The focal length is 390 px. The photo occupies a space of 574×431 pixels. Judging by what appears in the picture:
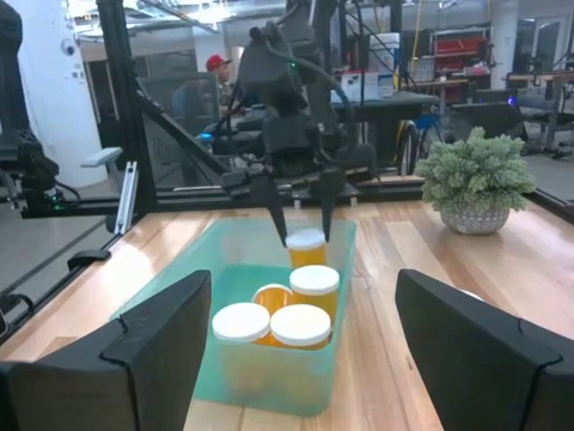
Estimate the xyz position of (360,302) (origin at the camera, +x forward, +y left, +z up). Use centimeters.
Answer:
(43.6, -8.2, -9.7)

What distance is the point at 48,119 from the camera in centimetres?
325.6

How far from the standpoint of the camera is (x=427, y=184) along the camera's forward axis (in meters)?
0.582

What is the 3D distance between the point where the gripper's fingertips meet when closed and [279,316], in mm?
196

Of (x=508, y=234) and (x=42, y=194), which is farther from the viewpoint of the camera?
(x=42, y=194)

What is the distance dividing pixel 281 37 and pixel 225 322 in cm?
31.3

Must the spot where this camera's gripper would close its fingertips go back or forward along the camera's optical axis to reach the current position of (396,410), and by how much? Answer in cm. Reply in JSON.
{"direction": "forward", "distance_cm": 18.5}

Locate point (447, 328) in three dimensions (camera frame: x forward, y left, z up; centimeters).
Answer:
(8.1, -3.3, -2.4)

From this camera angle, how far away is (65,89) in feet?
10.597

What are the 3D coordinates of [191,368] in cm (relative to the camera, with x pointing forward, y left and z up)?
(8.6, 2.2, -3.5)

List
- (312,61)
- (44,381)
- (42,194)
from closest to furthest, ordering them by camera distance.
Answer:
(44,381), (312,61), (42,194)

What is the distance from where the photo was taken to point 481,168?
20.98 inches

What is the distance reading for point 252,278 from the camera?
49.9cm

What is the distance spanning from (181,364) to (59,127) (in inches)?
152.19

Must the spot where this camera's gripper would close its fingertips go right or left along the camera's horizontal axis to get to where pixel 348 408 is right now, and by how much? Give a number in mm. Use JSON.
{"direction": "right", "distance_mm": 42}

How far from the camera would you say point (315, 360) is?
26.8cm

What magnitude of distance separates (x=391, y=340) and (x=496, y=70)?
14.057 feet

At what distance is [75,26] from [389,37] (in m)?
2.925

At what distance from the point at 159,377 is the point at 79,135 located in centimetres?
382.7

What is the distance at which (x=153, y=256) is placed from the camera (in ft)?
1.909

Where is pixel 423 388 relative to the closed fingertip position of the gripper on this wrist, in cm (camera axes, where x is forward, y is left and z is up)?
(20.4, -10.5, -12.0)

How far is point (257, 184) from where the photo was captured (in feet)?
1.497

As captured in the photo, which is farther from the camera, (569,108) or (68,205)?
(569,108)

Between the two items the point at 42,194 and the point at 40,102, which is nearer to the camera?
the point at 42,194

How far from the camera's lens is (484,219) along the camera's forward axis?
55.5 centimetres

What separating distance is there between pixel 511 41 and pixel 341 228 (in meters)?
4.206

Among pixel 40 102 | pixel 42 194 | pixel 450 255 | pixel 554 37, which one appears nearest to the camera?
pixel 450 255
